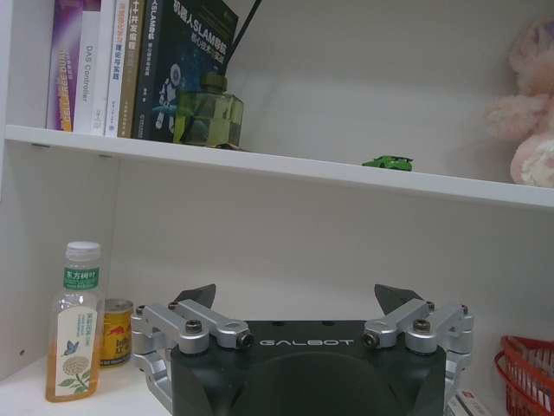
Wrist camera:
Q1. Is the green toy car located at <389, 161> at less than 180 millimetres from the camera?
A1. Nope

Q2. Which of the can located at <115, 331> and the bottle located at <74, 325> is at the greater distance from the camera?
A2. Seen from the camera, of the can located at <115, 331> and the bottle located at <74, 325> the further one is the can.

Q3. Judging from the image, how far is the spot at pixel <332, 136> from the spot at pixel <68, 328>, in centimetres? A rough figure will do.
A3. The distance of the spot at pixel <332, 136> from the spot at pixel <68, 328> is about 49 centimetres.

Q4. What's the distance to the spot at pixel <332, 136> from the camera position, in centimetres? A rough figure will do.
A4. From where the picture was taken, the spot at pixel <332, 136> is about 60 centimetres away.

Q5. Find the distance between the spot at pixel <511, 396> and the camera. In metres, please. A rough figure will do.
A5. Looking through the camera, the spot at pixel <511, 396> is about 0.50 metres away.

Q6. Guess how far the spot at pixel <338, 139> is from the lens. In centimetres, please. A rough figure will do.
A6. The camera sees the spot at pixel <338, 139> at a depth of 60 centimetres.

